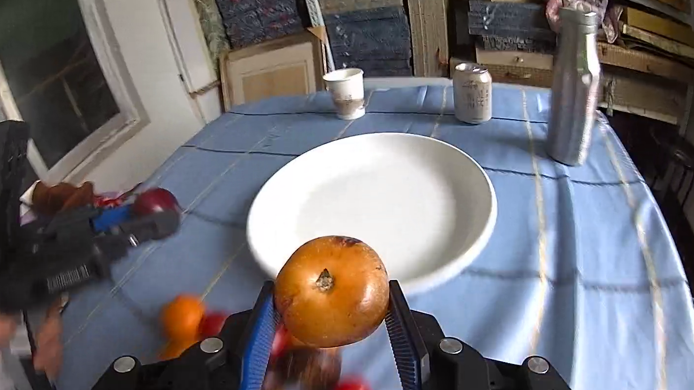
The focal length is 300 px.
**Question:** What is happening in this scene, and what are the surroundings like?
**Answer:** A gripper with blue-edged jaws holds a round orange-brown fruit over a table covered with a blue cloth, with more fruit blurred below. A large white dish sits in the middle of the table, with a cup, a can and a bottle behind it. Another black gripper-like device is at the left, and the room behind has a window and shelves of stacked material.

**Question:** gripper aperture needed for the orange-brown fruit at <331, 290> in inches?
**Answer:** 1.6 in, roughly.

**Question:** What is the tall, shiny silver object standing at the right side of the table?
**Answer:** It is a metal bottle.

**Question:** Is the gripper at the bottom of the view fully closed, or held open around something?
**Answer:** Partly open, around a fruit

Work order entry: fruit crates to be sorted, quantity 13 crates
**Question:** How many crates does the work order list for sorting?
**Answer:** The work order lists 13 crates.

